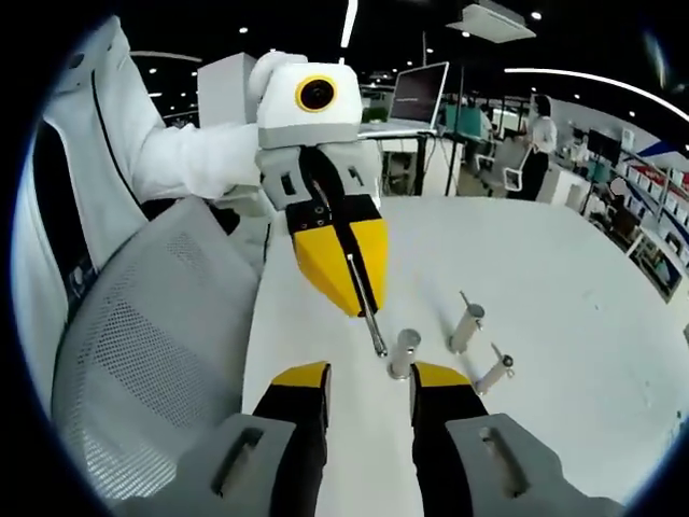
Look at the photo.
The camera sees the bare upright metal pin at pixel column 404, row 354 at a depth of 18.0 cm.
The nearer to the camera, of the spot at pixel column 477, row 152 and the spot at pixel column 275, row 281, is the spot at pixel column 275, row 281.
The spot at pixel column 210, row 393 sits 18.8 cm from the camera.
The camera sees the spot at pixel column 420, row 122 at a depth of 61.3 cm.
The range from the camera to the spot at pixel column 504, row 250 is 39.8 cm.
